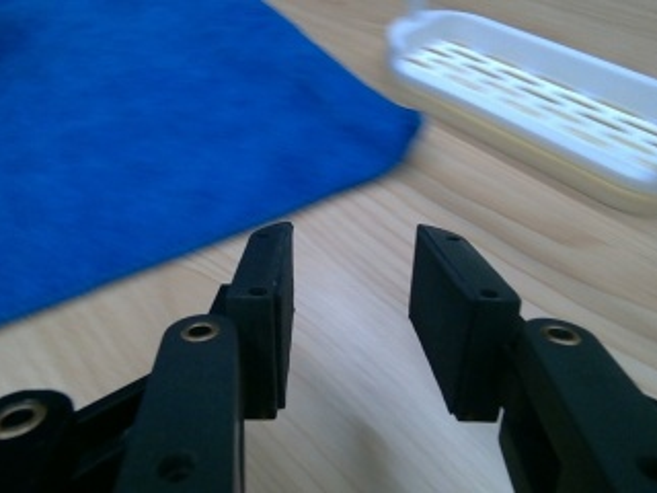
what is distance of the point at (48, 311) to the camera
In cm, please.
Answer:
Looks like 14.8cm.
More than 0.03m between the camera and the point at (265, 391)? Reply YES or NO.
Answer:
YES
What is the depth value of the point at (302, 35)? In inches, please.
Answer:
10.8in.
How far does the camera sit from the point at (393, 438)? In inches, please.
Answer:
4.9in.
